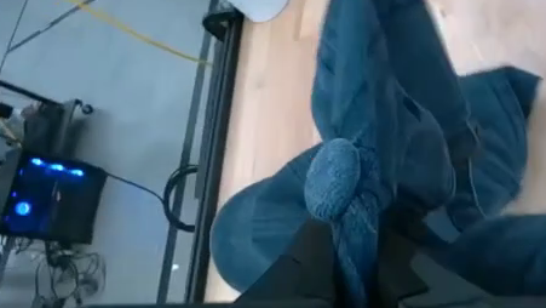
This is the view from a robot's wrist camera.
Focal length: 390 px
[request] Which one is less deep in the scene, the spot at (x=47, y=27) or the spot at (x=161, y=261)?
[reply] It's the spot at (x=161, y=261).
[request] Work out how far the spot at (x=50, y=157) is from the camera's viewpoint. [feet] A rough figure will do.
[reply] It's about 8 ft away.
[request] So how far away from us is the spot at (x=510, y=67) in this picture? [feet] A rough figure will do.
[reply] It's about 1 ft away.
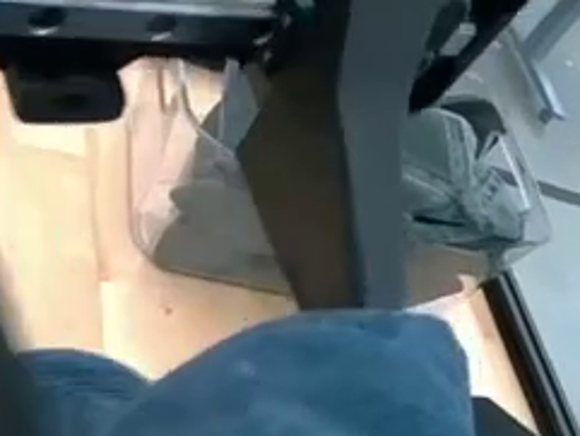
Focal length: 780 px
[request] Which one is less deep in the scene, the spot at (x=164, y=140) or the spot at (x=509, y=46)?
[reply] It's the spot at (x=164, y=140).
